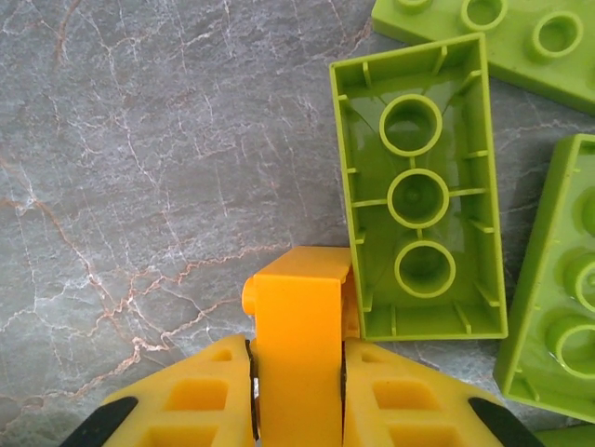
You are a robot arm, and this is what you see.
Compare the depth of the upturned green brick @ (418, 196) and the spot at pixel (151, 249); which is closer to the camera? Answer: The upturned green brick @ (418, 196)
Compare the depth of the spot at pixel (71, 392) and the orange brick @ (297, 308); which is closer to the camera? Answer: The orange brick @ (297, 308)
Compare the depth of the spot at pixel (256, 60) and the spot at pixel (326, 320); which is closer to the camera? Answer: The spot at pixel (326, 320)
Compare the depth of the spot at pixel (37, 286) and the spot at pixel (388, 213); which is closer to the camera? Answer: The spot at pixel (388, 213)
Kindly provide the distance between the spot at pixel (71, 392) and the spot at pixel (388, 213). Round it. Answer: 14 cm
